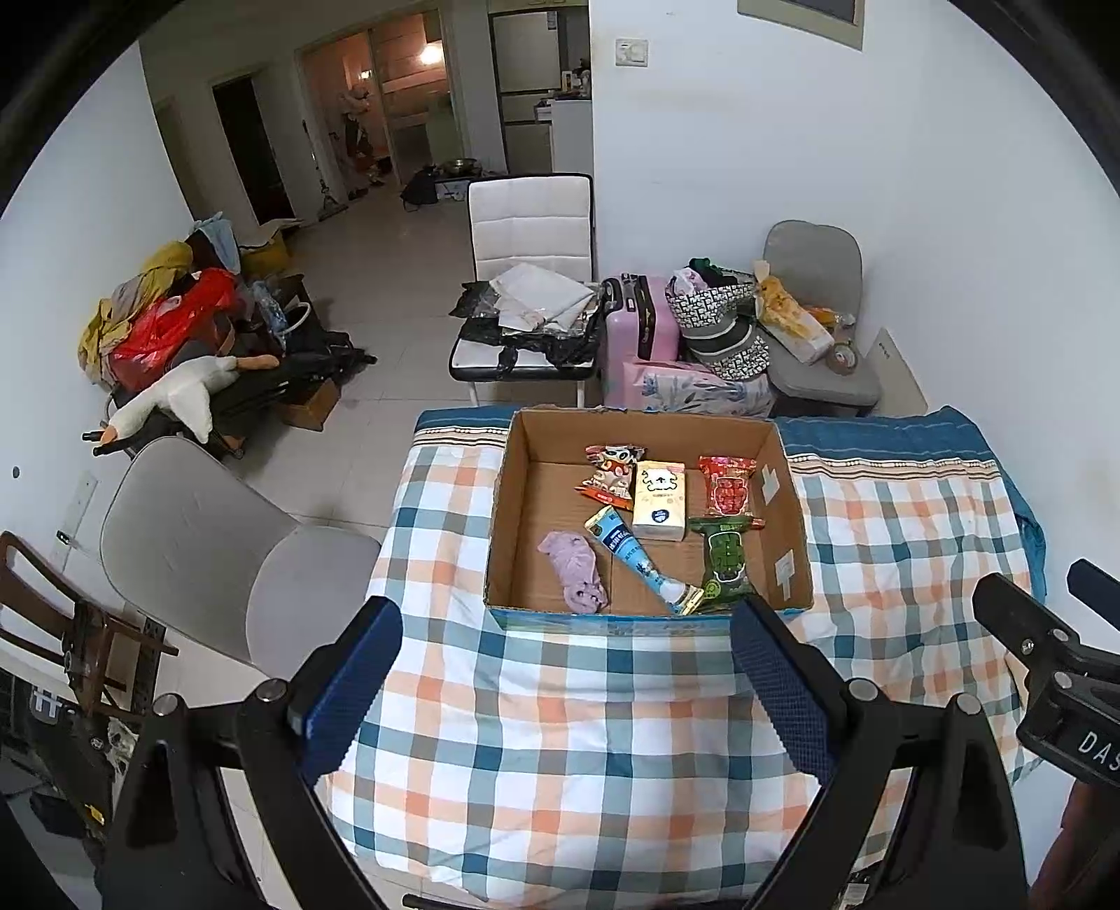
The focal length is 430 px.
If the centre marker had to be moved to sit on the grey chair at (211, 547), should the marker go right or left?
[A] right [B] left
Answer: [B]
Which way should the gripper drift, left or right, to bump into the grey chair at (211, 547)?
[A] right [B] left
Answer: [B]
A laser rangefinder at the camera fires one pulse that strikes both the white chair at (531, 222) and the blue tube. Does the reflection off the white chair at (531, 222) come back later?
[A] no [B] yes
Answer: [B]
